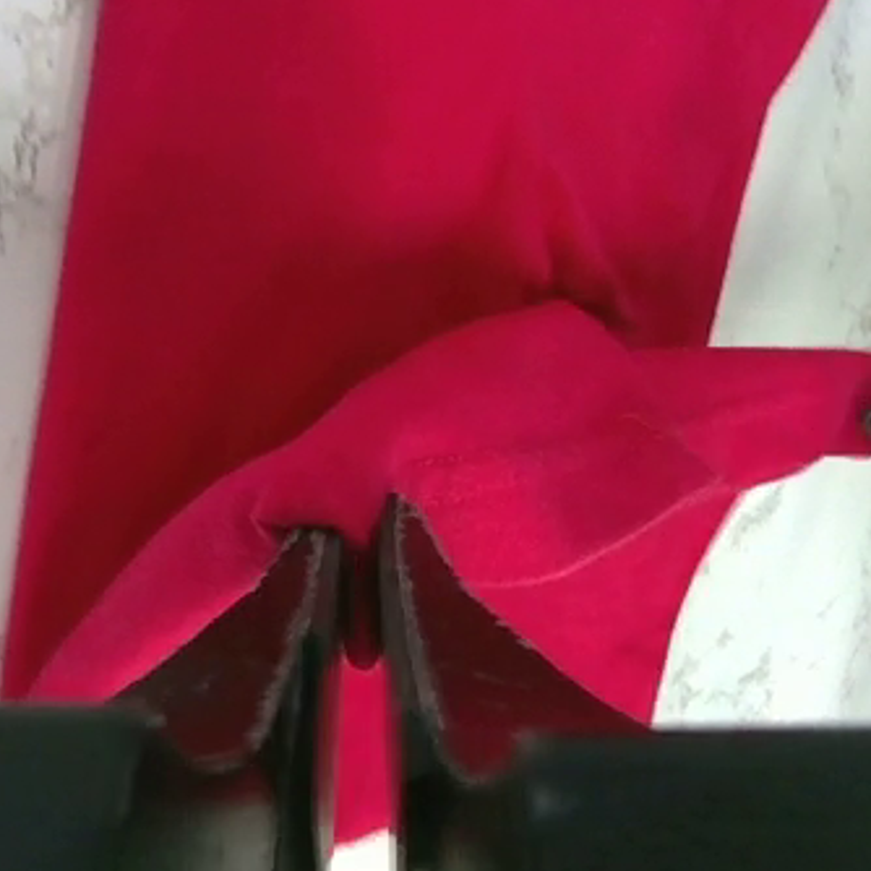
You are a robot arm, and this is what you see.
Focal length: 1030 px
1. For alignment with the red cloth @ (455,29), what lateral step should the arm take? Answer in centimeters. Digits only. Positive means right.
2.0
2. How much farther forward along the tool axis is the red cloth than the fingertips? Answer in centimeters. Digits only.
11.2
